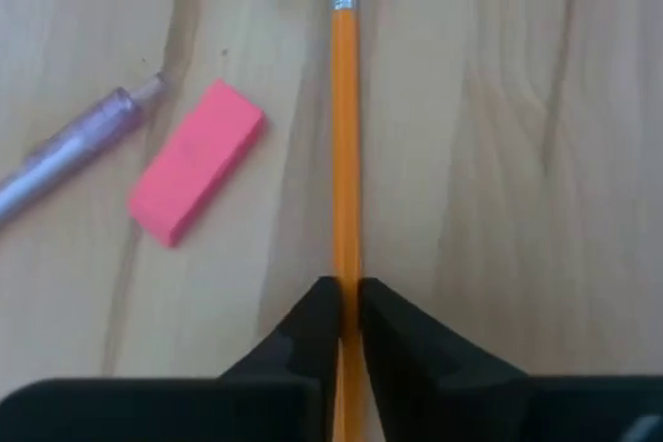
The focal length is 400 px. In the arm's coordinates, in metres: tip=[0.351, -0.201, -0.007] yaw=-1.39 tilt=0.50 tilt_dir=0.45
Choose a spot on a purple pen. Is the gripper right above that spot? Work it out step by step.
Purple pen: pixel (26, 186)
Where the gripper would land: (350, 297)
Offset right in the image ≈ -0.100 m
Offset up in the image ≈ 0.035 m
Image right, in the arm's axes = (cos(yaw), sin(yaw)) = (cos(-1.39), sin(-1.39)) = (0.180, -0.984)
Image up, in the arm's axes = (-sin(yaw), cos(yaw)) = (0.984, 0.180)
Move = offset right × image right + offset up × image up = -0.100 × (0.180, -0.984) + 0.035 × (0.984, 0.180) = (0.016, 0.105) m
New position = tip + move = (0.351, -0.201) + (0.016, 0.105) = (0.367, -0.096) m
Length of the move = √(0.016² + 0.105²) = 0.106 m
Lined up (within 0.02 m)? 0.106 ≥ 0.02, so no
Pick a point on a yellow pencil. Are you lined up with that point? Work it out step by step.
Yellow pencil: pixel (344, 149)
Where the gripper would land: (350, 297)
Offset right in the image ≈ 0.000 m
Offset up in the image ≈ 0.040 m
Image right, in the arm's axes = (cos(yaw), sin(yaw)) = (cos(-1.39), sin(-1.39)) = (0.180, -0.984)
Image up, in the arm's axes = (-sin(yaw), cos(yaw)) = (0.984, 0.180)
Move = offset right × image right + offset up × image up = 0.000 × (0.180, -0.984) + 0.040 × (0.984, 0.180) = (0.039, 0.007) m
New position = tip + move = (0.351, -0.201) + (0.039, 0.007) = (0.390, -0.194) m
Length of the move = √(0.039² + 0.007²) = 0.040 m
Lined up (within 0.02 m)? 0.040 ≥ 0.02, so no
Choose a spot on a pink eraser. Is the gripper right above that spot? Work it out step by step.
Pink eraser: pixel (195, 163)
Where the gripper would land: (350, 297)
Offset right in the image ≈ -0.043 m
Offset up in the image ≈ 0.038 m
Image right, in the arm's axes = (cos(yaw), sin(yaw)) = (cos(-1.39), sin(-1.39)) = (0.180, -0.984)
Image up, in the arm's axes = (-sin(yaw), cos(yaw)) = (0.984, 0.180)
Move = offset right × image right + offset up × image up = -0.043 × (0.180, -0.984) + 0.038 × (0.984, 0.180) = (0.030, 0.049) m
New position = tip + move = (0.351, -0.201) + (0.030, 0.049) = (0.381, -0.152) m
Length of the move = √(0.030² + 0.049²) = 0.057 m
Lined up (within 0.02 m)? 0.057 ≥ 0.02, so no
